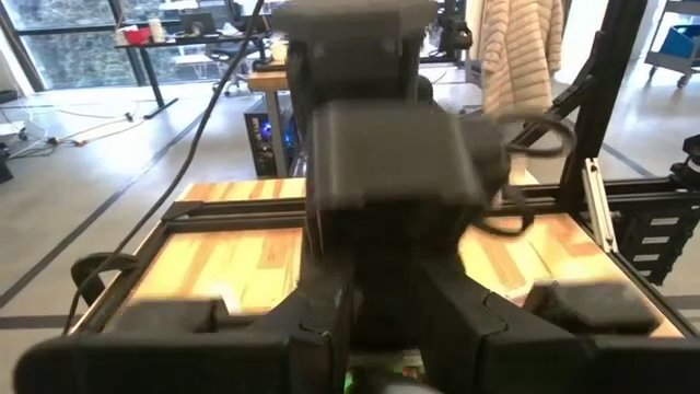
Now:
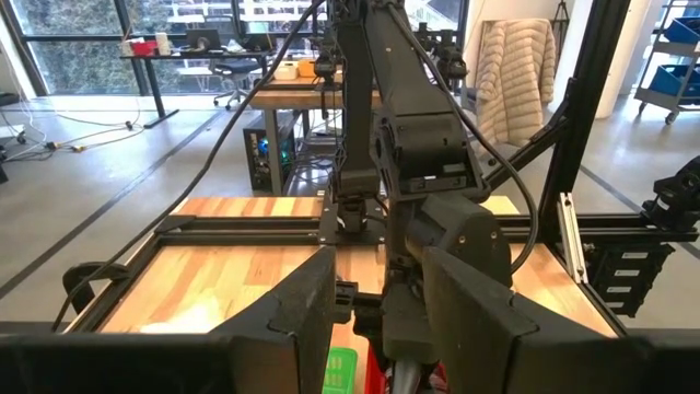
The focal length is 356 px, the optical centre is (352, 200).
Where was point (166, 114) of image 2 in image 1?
[165, 103]
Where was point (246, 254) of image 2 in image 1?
[257, 238]
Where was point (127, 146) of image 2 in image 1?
[128, 137]
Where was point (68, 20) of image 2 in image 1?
[59, 12]
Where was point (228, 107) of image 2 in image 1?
[227, 93]
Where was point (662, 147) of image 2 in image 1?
[674, 111]
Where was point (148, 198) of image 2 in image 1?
[154, 188]
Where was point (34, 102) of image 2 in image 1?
[32, 98]
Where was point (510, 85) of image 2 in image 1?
[516, 55]
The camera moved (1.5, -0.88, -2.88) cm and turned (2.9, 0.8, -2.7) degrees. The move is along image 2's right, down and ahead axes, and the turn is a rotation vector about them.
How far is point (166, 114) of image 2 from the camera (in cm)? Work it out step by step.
Same point in image 1: (165, 103)
Lens distortion: small
Without the rotation = (165, 103) rotated by (-2.9, -0.8, 2.7) degrees = (165, 113)
Disparity in x = 165 - 166 = -1 px, too small to triangulate
Estimated depth ≈ 459.5 cm
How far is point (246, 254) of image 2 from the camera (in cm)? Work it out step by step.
Same point in image 1: (257, 238)
Lens distortion: small
Without the rotation = (257, 238) rotated by (-2.9, -0.8, 2.7) degrees = (249, 252)
Disparity in x = 249 - 246 = 3 px, too small to triangulate
Estimated depth ≈ 64.8 cm
